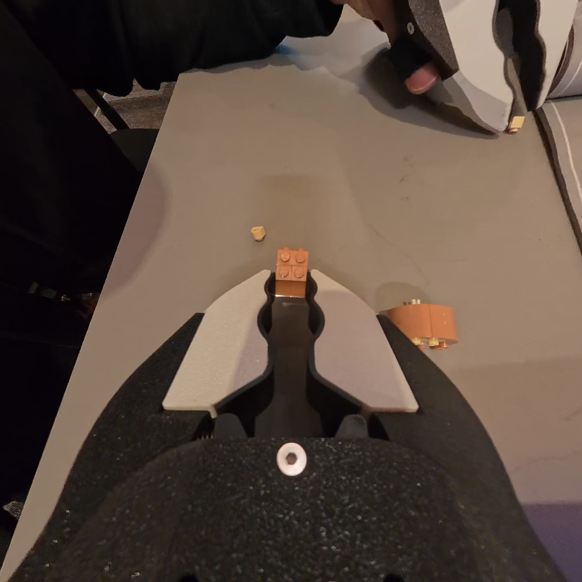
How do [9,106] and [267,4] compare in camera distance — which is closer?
[9,106]

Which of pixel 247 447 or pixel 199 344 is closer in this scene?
pixel 247 447

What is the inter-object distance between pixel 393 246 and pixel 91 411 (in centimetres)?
22.8

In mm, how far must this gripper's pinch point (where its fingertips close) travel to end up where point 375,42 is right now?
256

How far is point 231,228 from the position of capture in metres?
0.191

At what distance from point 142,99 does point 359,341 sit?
2.258 metres

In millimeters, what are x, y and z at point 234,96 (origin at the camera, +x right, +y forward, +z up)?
(-56, 242, 193)

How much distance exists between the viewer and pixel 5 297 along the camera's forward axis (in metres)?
0.168

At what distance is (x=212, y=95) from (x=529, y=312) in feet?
1.054

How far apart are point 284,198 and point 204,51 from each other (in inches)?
7.89

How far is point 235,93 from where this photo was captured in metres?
0.244

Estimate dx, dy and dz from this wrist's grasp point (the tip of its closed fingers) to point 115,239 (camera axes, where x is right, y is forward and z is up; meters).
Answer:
(-0.175, 0.100, 0.042)

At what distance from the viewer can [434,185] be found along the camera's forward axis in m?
0.172

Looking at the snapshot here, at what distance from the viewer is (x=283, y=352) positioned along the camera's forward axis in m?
0.153

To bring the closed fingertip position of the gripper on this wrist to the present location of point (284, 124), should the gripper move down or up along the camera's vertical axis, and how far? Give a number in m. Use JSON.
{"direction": "up", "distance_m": 0.139}

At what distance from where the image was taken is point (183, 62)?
26.0 cm

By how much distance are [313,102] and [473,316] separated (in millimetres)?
218

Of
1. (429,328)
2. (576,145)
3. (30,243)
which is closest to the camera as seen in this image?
(429,328)

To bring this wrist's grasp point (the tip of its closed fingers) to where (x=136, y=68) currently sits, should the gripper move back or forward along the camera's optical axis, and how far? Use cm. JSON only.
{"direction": "forward", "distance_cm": 12.5}

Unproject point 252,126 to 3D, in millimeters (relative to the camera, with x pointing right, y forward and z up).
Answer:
(-36, 224, 151)

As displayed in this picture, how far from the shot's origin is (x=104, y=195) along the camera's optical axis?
0.772 feet

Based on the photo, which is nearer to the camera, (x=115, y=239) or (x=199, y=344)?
(x=199, y=344)

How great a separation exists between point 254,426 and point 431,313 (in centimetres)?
11.4

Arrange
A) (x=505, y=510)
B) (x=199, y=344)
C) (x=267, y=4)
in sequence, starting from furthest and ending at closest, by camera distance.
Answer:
(x=267, y=4) → (x=199, y=344) → (x=505, y=510)

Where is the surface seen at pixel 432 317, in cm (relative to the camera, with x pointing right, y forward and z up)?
(6.7, 11.5, -1.3)

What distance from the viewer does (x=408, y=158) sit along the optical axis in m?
0.183

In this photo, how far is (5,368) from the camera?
0.580 ft
